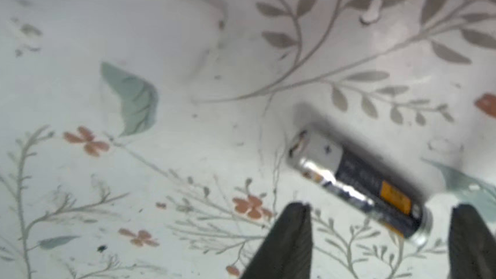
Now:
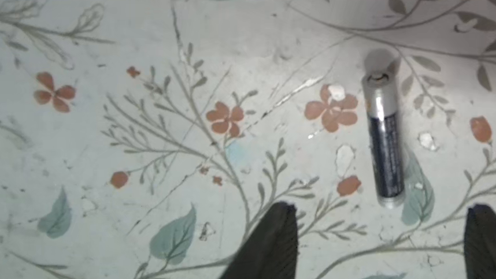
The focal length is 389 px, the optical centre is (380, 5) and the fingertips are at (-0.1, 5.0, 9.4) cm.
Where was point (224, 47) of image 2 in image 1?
[191, 160]
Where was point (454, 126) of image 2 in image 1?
[459, 118]
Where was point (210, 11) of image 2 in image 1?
[152, 140]
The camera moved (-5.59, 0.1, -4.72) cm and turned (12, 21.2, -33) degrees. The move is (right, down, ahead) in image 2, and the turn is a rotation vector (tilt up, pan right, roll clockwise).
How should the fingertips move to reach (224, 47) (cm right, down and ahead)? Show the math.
Same point in image 1: (191, 160)
Lens distortion: small
With the camera's turn undone = (191, 160) rotated by (-12, -21.2, 33) degrees = (-192, 89)
Shift in x = -192 - 224 = -416 px
Pixels from centre = -192 - 380 = -572 px
Depth = (focal length * move right - pixels from centre * move ahead) / shift = (389 * (-5.59) - (-572) * (-4.72)) / (-416) = (-2174.51 - 2699.84) / (-416) = -4874.35 / (-416) = 11.7 cm
Right of the camera = (x - centre x) * depth / focal length = (224 - 380) * 11.7 / 389 = -4.7 cm
Down from the camera = (y - centre y) * depth / focal length = (47 - 5) * 11.7 / 389 = 1.3 cm
Offset = (right, down, depth) - fingertips = (-4.7, 1.3, 11.7) - (-0.1, 5.0, 9.4) = (-4.6, -3.7, 2.3) cm
Between the fingers? no
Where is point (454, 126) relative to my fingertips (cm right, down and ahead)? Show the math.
Same point in image 1: (459, 118)
Lens distortion: small
With the camera's turn undone = (459, 118) rotated by (-12, -21.2, 33) degrees = (212, 200)
Shift in x = 212 - 454 = -242 px
Pixels from centre = 212 - 380 = -168 px
Depth = (focal length * move right - pixels from centre * move ahead) / shift = (389 * (-5.59) - (-168) * (-4.72)) / (-242) = (-2174.51 - 792.96) / (-242) = -2967.47 / (-242) = 12.3 cm
Right of the camera ~ 2.3 cm
Down from the camera ~ 3.5 cm
Offset = (right, down, depth) - fingertips = (2.3, 3.5, 12.3) - (-0.1, 5.0, 9.4) = (2.4, -1.5, 2.9) cm
Between the fingers? no
